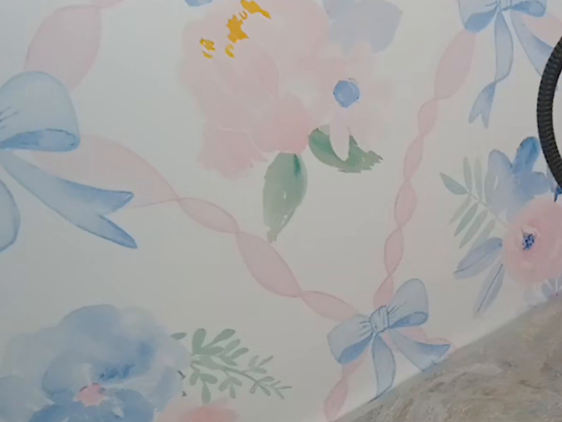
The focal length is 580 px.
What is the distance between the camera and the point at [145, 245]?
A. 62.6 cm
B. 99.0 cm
A
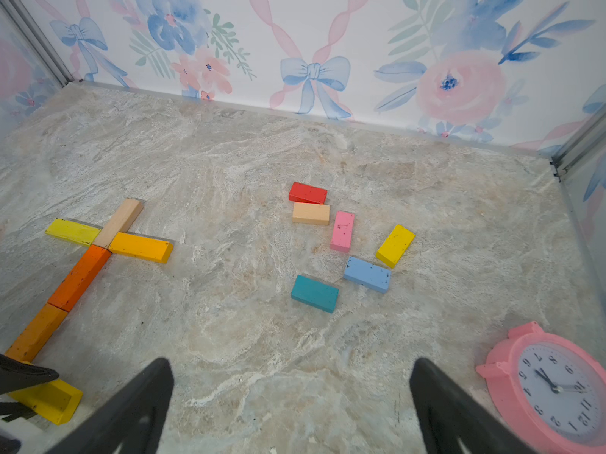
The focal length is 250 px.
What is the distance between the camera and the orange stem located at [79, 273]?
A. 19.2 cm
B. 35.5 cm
B
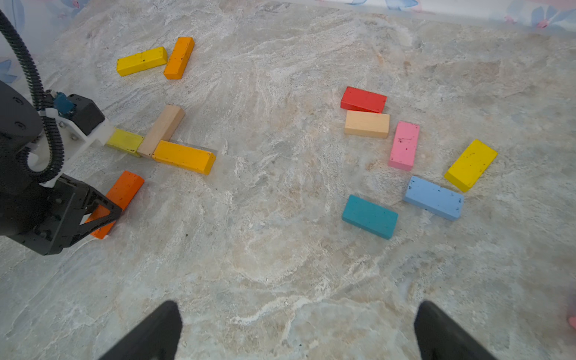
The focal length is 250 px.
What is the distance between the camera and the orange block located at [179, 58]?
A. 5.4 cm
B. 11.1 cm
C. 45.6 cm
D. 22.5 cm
C
